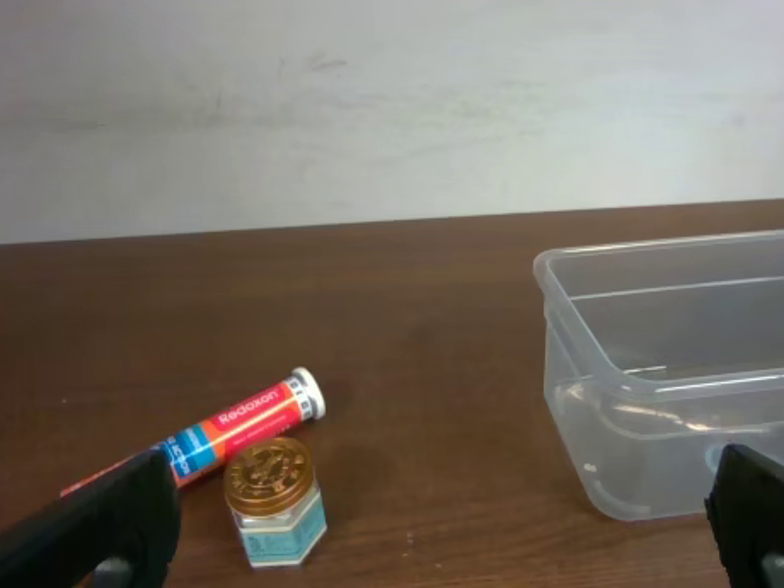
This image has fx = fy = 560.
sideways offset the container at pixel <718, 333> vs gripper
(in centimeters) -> right 18
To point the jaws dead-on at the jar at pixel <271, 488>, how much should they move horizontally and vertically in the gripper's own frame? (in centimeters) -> left 8, then down 12
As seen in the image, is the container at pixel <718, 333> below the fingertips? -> No
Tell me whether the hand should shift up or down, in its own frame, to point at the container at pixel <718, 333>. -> down
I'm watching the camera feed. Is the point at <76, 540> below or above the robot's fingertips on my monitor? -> Below
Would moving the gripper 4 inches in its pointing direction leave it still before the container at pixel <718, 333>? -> Yes
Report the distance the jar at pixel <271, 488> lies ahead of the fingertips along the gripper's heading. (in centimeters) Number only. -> 11
